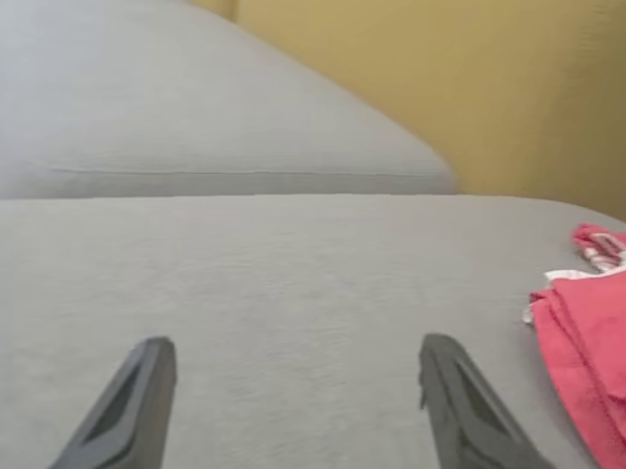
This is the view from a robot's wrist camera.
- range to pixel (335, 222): 0.45 metres
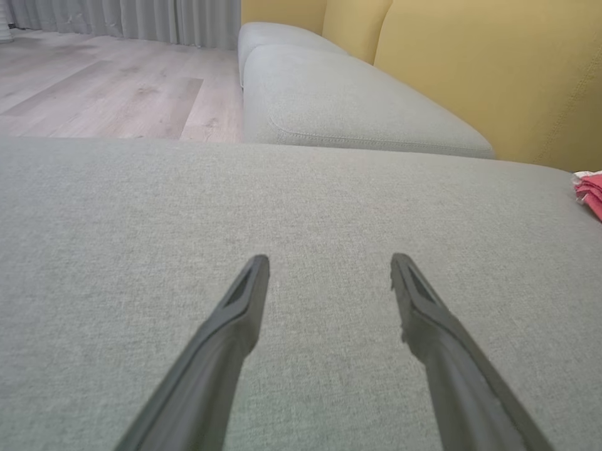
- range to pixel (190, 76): 2.15 metres
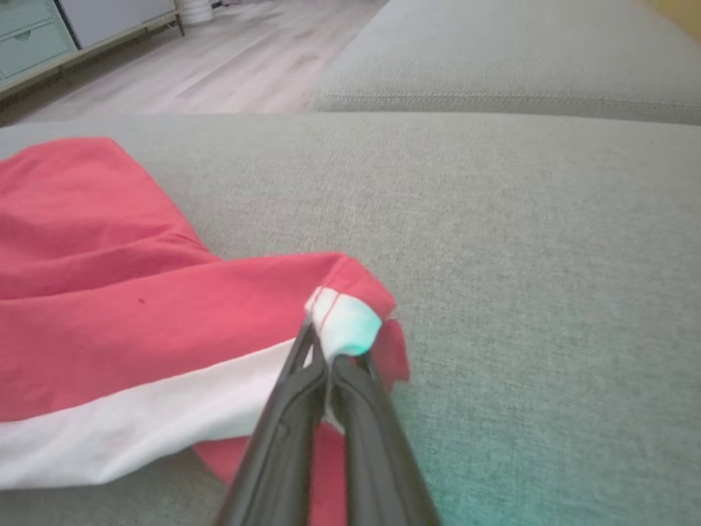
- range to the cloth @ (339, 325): 0.09 metres
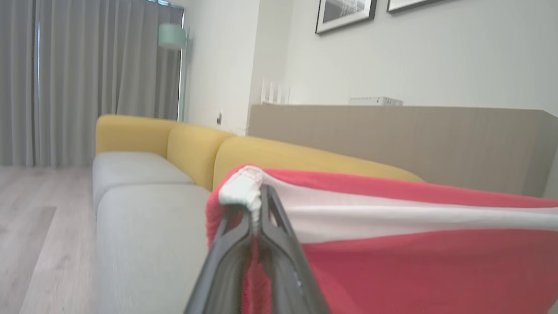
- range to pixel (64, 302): 0.90 metres
